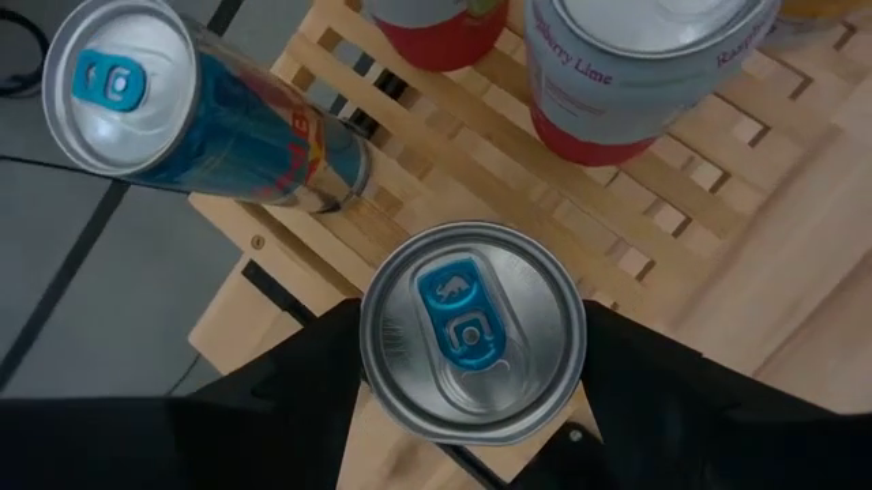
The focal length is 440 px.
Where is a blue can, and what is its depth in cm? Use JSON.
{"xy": [205, 116], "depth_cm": 12.3}
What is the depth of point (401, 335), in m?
0.099
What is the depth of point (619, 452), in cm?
8.5
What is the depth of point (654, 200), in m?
0.220
